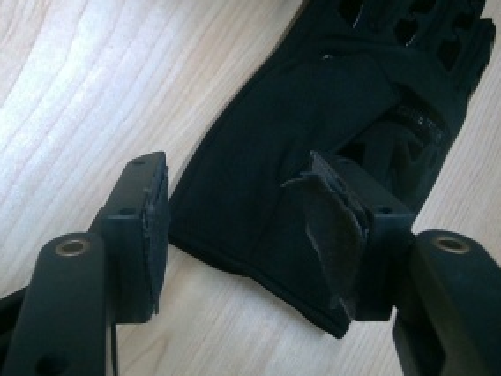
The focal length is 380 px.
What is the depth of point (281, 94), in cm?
17.7
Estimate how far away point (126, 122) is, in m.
0.177
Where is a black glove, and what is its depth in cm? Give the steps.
Pixel: (358, 92)
Endpoints: (259, 69), (436, 176)
Size in pixels = sqrt((436 - 259)^2 + (176 - 69)^2) = 207 px
True size: about 9.7 cm
Depth = focal length * true size / size in pixels = 380 * 9.7 / 207 = 17.8 cm
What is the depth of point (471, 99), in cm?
20.8
